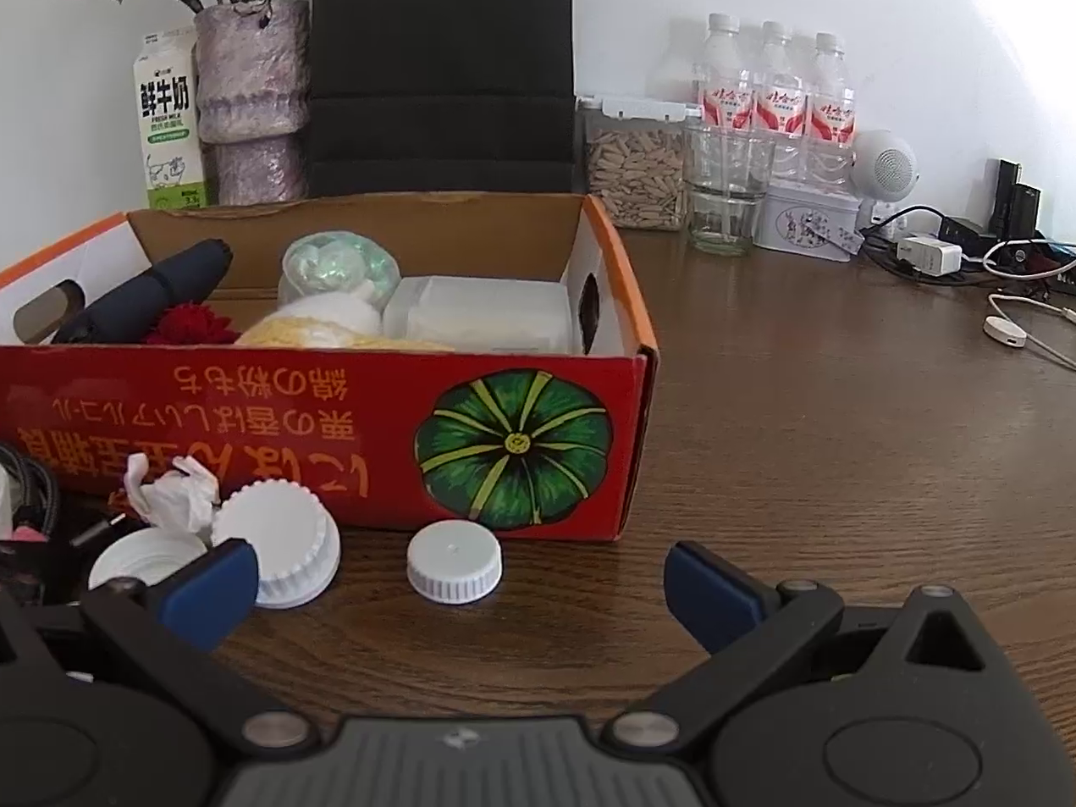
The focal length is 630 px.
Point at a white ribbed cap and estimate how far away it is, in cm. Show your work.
Location: (455, 561)
Edges: (407, 562), (501, 562)
Size in pixels = 501 - 407 = 94 px
Real size ≈ 2.9 cm
Depth = focal length * real size / size in pixels = 630 * 2.9 / 94 = 19.4 cm
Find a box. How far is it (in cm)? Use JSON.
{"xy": [163, 72], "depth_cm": 57.4}
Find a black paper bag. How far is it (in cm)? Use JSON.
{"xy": [441, 11], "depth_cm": 50.5}
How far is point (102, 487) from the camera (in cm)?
22.1
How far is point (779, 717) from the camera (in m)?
0.05
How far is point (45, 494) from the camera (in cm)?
19.9
